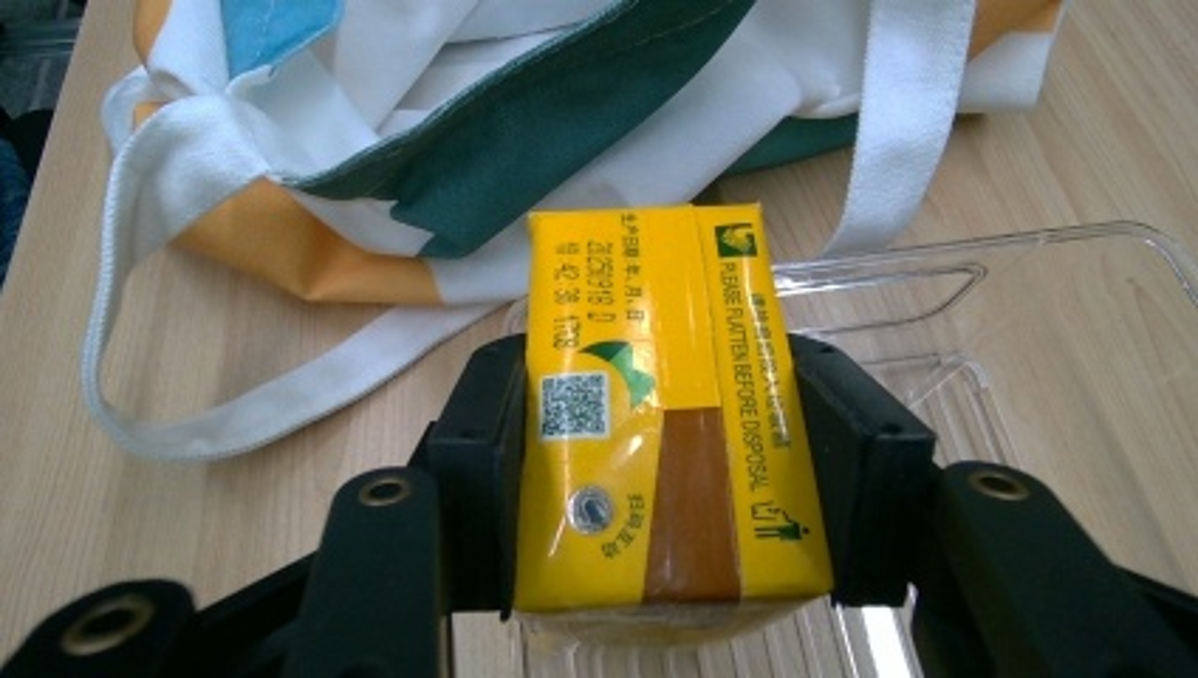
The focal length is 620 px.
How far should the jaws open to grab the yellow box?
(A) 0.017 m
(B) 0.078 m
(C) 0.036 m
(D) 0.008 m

(C) 0.036 m

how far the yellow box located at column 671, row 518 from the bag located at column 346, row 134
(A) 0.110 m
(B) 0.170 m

(B) 0.170 m

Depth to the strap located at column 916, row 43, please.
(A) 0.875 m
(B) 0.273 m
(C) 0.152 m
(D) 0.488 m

(C) 0.152 m

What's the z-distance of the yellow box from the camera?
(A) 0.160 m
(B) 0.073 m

(B) 0.073 m

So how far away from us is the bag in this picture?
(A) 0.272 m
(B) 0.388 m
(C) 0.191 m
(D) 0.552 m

(C) 0.191 m

